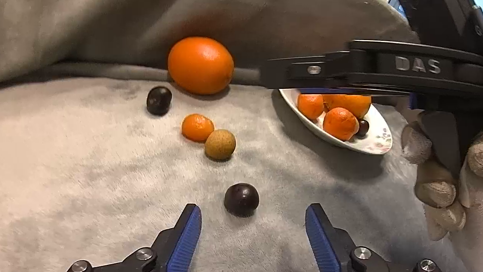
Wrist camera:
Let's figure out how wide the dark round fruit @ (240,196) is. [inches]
I'd estimate 1 inch.
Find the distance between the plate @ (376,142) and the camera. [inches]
Around 11 inches.
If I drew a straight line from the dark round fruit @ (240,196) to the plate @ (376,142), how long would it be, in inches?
About 8 inches apart.
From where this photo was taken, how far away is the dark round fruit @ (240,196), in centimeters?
16 centimeters from the camera.
